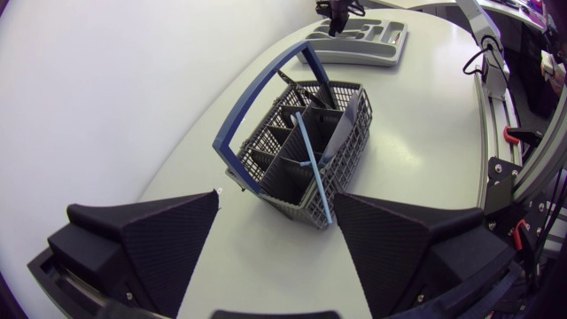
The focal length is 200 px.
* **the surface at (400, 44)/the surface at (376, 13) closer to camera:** surface at (400, 44)
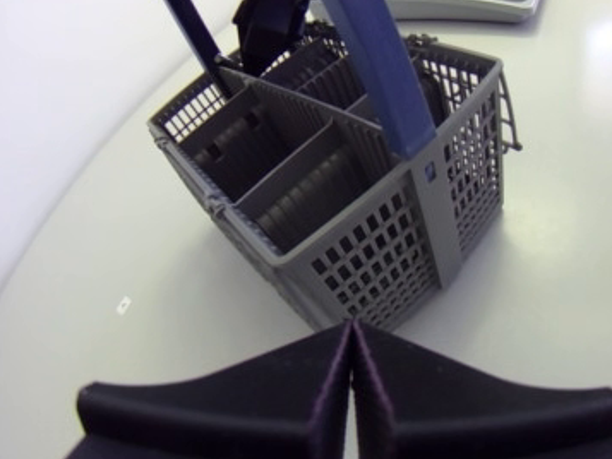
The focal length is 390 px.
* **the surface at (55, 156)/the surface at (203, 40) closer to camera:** surface at (203, 40)
